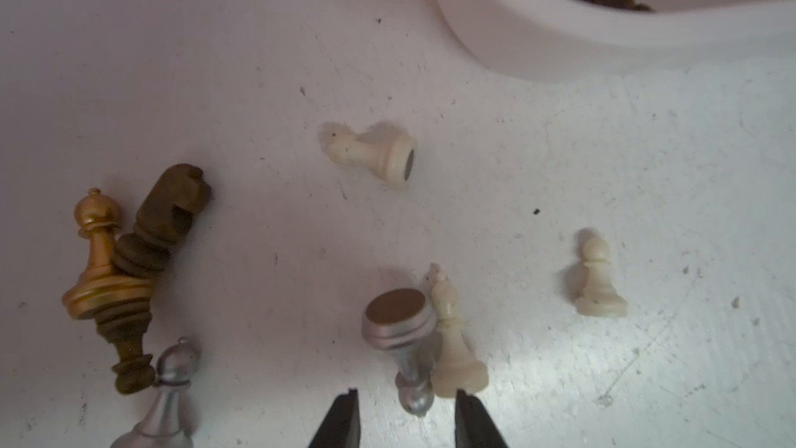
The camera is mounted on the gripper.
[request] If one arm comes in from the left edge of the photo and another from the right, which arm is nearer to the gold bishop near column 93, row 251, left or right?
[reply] left
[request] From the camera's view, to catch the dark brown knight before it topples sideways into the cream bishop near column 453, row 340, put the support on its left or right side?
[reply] right
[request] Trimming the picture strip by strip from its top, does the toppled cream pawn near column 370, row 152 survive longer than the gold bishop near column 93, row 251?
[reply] no
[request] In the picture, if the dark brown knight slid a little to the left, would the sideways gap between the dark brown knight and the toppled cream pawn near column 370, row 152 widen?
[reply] yes
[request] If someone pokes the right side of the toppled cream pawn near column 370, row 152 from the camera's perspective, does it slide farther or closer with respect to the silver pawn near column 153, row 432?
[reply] closer
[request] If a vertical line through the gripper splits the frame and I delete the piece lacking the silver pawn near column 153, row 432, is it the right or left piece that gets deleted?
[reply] right
